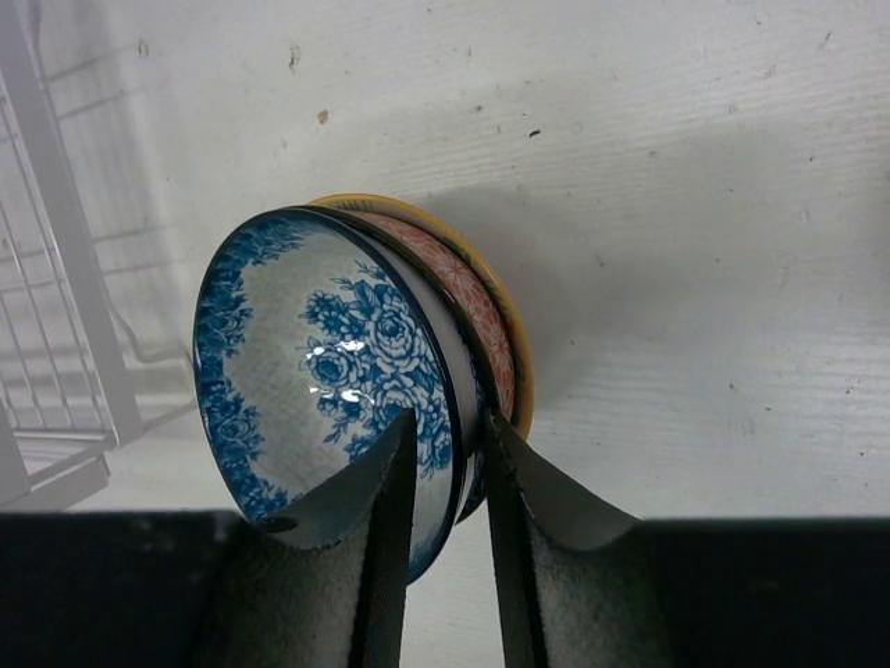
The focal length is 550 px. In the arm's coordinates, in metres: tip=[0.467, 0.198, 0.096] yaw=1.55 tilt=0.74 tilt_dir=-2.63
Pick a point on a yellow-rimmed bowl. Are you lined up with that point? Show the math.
Yellow-rimmed bowl: pixel (381, 205)
Where the gripper would land if lowered straight down: (536, 341)
Gap right in the picture: about -0.032 m
Gap up in the picture: about 0.053 m
Picture right, in the arm's axes = (cos(yaw), sin(yaw)) = (cos(1.55), sin(1.55)) = (0.021, 1.000)
Picture up, in the arm's axes = (-sin(yaw), cos(yaw)) = (-1.000, 0.021)
Move = gap right * picture right + gap up * picture up = -0.032 * (0.021, 1.000) + 0.053 * (-1.000, 0.021) = (-0.054, -0.031) m
Goal = tip + move = (0.467, 0.198) + (-0.054, -0.031) = (0.413, 0.167) m
Length of the move = sqrt((-0.054)^2 + (-0.031)^2) = 0.062 m
Lined up (within 0.02 m)? 0.062 >= 0.02, so no
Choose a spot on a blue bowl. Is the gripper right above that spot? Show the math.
Blue bowl: pixel (316, 344)
Where the gripper would land if lowered straight down: (536, 341)
Gap right in the picture: about -0.065 m
Gap up in the picture: about 0.005 m
Picture right, in the arm's axes = (cos(yaw), sin(yaw)) = (cos(1.55), sin(1.55)) = (0.021, 1.000)
Picture up, in the arm's axes = (-sin(yaw), cos(yaw)) = (-1.000, 0.021)
Move = gap right * picture right + gap up * picture up = -0.065 * (0.021, 1.000) + 0.005 * (-1.000, 0.021) = (-0.006, -0.065) m
Goal = tip + move = (0.467, 0.198) + (-0.006, -0.065) = (0.461, 0.133) m
Length of the move = sqrt((-0.006)^2 + (-0.065)^2) = 0.065 m
Lined up (within 0.02 m)? 0.065 >= 0.02, so no
